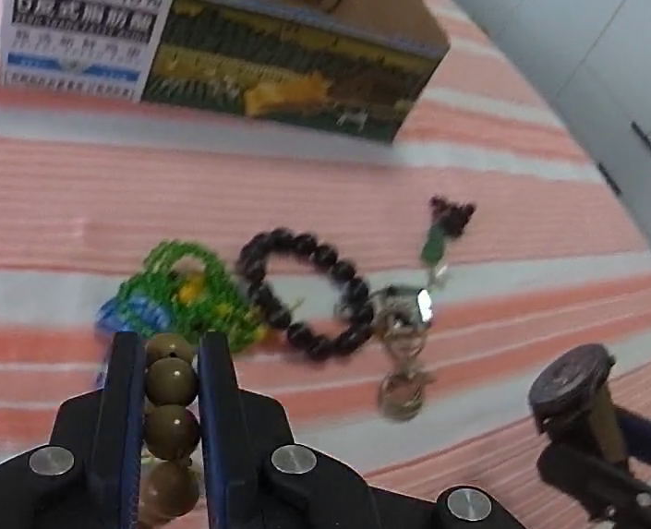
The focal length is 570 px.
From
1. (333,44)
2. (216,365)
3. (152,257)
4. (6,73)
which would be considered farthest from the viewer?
(333,44)

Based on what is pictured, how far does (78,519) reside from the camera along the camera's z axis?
0.216 ft

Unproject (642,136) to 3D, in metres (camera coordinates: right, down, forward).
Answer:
(1.193, -0.411, 1.822)

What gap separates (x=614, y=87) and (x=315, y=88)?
6.451 ft

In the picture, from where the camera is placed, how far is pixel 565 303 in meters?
0.407

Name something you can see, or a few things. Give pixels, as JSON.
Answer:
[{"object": "brown wooden bead bracelet", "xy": [171, 429]}]

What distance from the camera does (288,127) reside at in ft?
1.213

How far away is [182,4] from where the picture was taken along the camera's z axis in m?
0.268

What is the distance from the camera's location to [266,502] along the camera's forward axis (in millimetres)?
77

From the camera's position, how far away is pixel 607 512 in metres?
0.203

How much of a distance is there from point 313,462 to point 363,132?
0.334 m

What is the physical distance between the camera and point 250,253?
0.274m

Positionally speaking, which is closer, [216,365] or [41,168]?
[216,365]

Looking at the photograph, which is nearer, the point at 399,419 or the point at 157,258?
the point at 157,258

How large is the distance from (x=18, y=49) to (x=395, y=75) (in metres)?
0.233

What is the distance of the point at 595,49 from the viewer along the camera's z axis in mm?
1909

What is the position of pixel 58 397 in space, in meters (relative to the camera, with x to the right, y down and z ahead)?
(-0.100, 0.054, 0.198)

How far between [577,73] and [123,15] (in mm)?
2137
